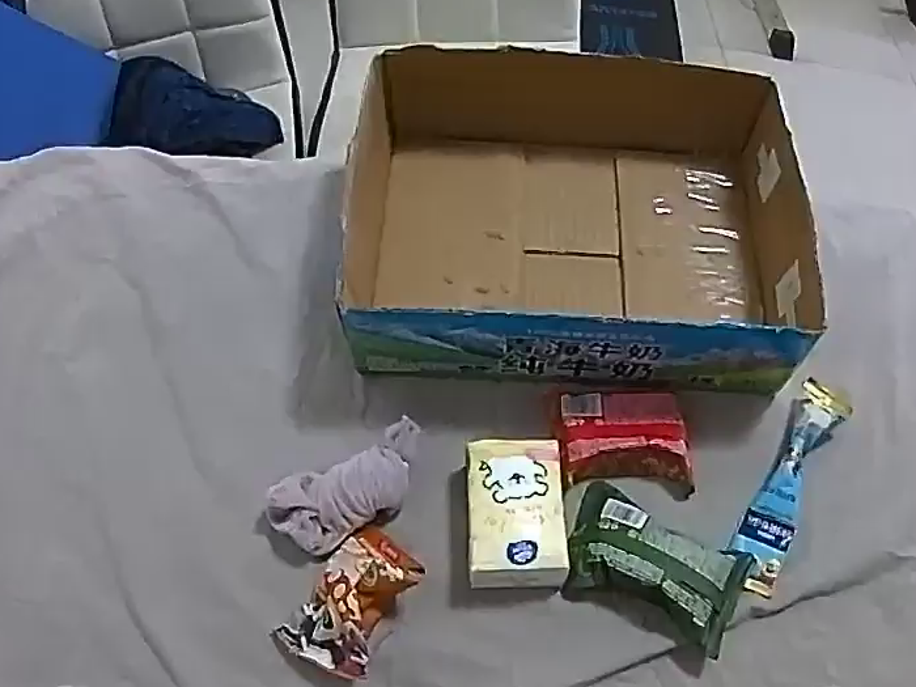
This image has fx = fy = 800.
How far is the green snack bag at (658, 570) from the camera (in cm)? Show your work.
True size ≈ 11.8 cm
Endpoints: (573, 527), (734, 609)
Size in the image = √((734 - 573)² + (609 - 527)²) = 181 px
Distance from the camera = focal length · true size / size in the image = 800 · 11.8 / 181 = 52.2 cm
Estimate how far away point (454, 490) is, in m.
0.530
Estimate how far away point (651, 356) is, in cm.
51.3
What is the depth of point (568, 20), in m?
1.082
